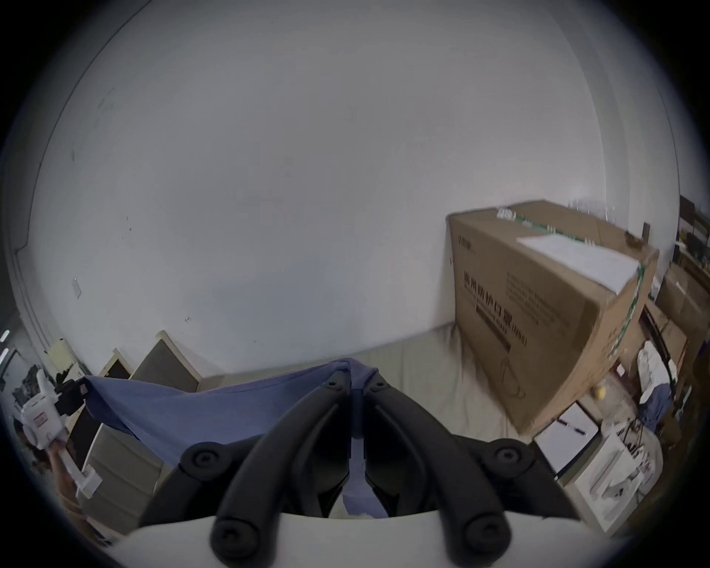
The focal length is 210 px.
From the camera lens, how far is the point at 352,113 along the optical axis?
536 millimetres

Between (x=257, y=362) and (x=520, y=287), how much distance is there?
113.9cm

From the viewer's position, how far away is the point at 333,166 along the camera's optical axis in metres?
0.618

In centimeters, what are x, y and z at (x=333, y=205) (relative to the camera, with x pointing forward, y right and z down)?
(67.8, -7.2, -26.8)

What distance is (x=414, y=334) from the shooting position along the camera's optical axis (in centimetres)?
92.7

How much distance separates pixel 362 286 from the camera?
32.32 inches

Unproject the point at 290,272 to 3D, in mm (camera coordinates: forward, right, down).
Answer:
(776, -244, -44)

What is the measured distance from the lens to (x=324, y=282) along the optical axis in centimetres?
80.2

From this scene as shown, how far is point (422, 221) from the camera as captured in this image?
719mm

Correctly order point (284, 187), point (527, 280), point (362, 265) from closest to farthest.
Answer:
point (527, 280)
point (284, 187)
point (362, 265)

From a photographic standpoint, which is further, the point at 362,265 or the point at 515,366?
the point at 362,265

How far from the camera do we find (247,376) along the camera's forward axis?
3.123ft

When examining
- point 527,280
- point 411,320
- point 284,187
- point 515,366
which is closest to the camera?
point 527,280

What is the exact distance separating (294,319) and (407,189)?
0.681 m

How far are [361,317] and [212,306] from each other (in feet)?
2.236

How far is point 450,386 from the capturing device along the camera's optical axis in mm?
639

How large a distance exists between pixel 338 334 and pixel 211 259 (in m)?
0.633

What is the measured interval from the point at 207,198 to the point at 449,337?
1.132m

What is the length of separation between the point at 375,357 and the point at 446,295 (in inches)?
16.12

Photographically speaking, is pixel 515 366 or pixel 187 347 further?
pixel 187 347

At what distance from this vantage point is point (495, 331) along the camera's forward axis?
1.792ft

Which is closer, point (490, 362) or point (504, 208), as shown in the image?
point (490, 362)

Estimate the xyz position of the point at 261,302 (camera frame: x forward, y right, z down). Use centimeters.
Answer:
(82.4, -38.8, 7.5)
